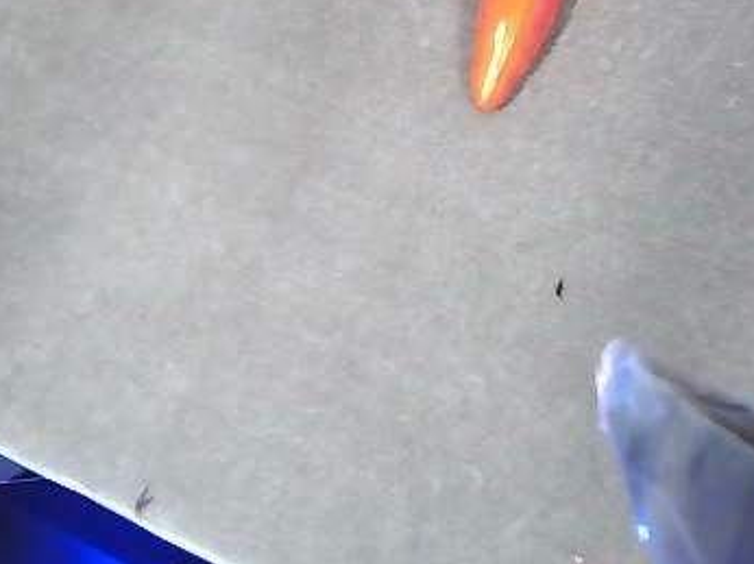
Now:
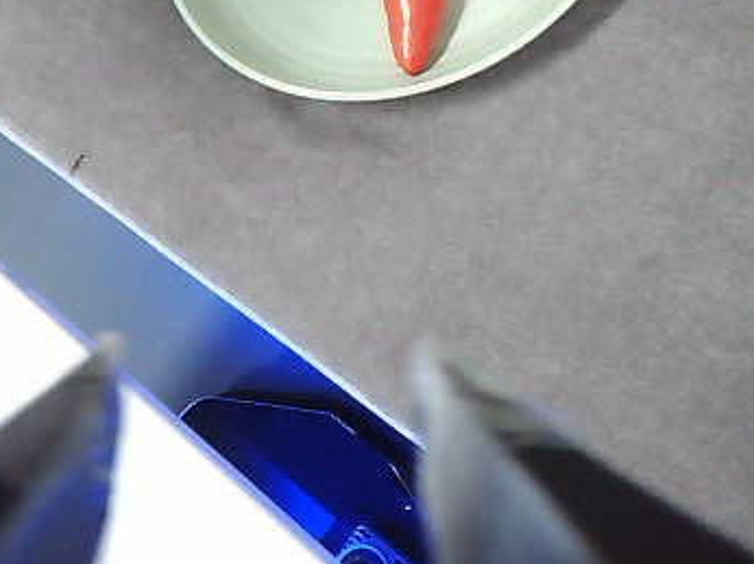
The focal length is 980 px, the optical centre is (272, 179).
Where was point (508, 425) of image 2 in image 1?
on the gripper
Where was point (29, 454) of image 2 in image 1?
on the gripper
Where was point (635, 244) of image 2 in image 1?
[236, 252]
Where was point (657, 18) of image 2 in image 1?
[229, 43]
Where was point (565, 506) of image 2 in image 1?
on the gripper
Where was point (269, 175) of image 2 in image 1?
out of view
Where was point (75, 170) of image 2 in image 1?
out of view
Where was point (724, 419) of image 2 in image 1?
[328, 395]
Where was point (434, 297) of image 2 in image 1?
[70, 340]
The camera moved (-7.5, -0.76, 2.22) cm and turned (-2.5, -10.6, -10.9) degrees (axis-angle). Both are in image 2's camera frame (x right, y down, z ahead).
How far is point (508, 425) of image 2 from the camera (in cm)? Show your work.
In image 1: it moves with the camera, so can't triangulate
Depth by eye ~ 10.6 cm
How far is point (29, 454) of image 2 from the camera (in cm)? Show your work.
In image 1: it moves with the camera, so can't triangulate
Depth by eye ~ 9.7 cm
